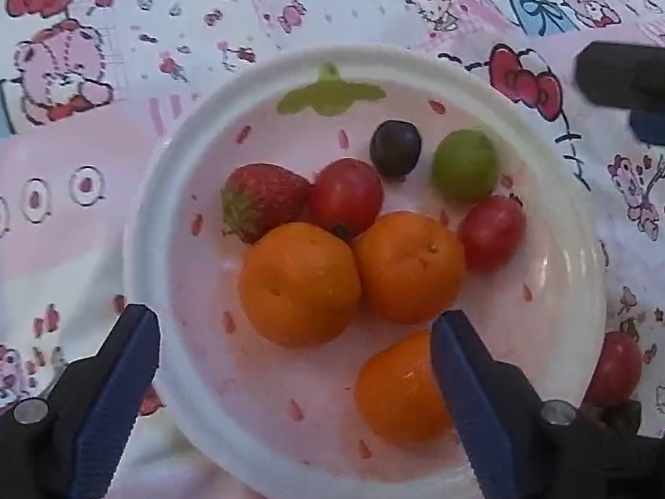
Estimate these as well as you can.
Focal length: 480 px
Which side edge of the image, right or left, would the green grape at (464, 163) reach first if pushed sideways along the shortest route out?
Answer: right
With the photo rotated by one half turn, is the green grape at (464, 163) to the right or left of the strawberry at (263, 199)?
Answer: left
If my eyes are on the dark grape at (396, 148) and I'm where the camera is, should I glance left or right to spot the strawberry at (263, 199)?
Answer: left
